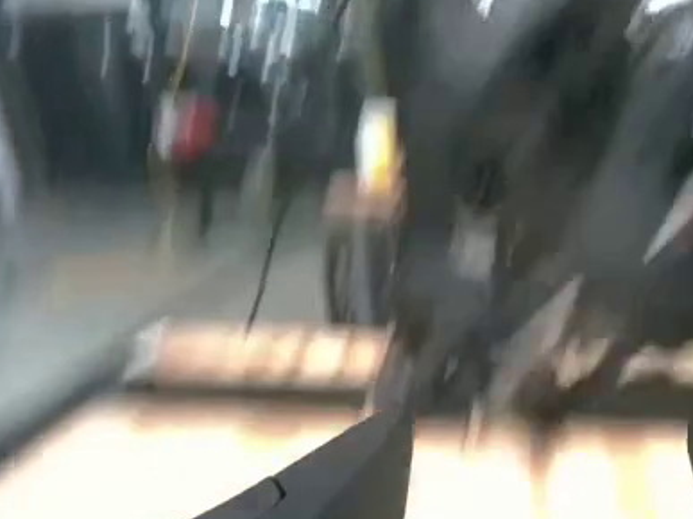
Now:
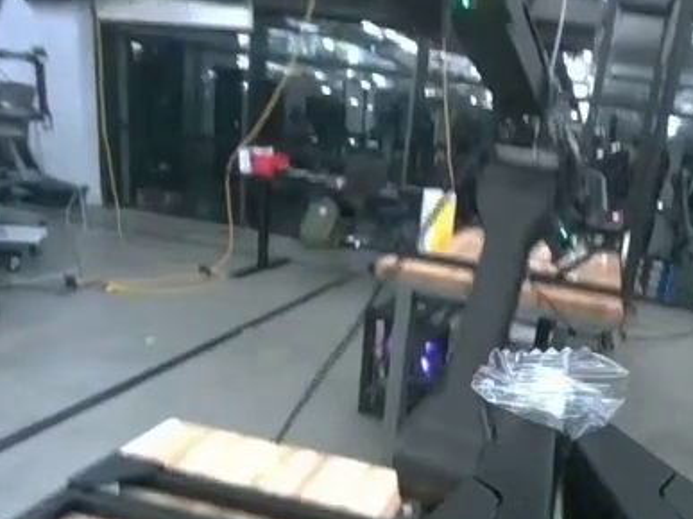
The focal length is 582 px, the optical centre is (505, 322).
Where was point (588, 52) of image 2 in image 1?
out of view
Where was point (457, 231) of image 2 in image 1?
[400, 164]
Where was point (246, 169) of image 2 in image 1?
[173, 144]
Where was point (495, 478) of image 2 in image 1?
on the gripper
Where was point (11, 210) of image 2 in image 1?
out of view
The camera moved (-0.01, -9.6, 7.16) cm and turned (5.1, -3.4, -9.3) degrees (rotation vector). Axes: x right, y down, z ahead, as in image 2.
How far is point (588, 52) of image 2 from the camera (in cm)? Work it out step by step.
In image 1: out of view, so can't triangulate
Estimated depth ≈ 433.7 cm
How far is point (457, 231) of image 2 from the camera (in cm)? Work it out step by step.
In image 1: (400, 164)
Lens distortion: small
With the camera's turn undone = (400, 164) rotated by (-5.1, 3.4, 9.3) degrees = (459, 208)
Parallax in y = 208 - 231 = -23 px
Pixels from centre = 208 - 322 = -114 px
Depth = (focal length · move down - pixels from centre · move ahead) / parallax = (582 · (-9.6) - (-114) · 7.16) / (-23) = (-5587.2 - (-816.24)) / (-23) = -4770.96 / (-23) = 207.4 cm
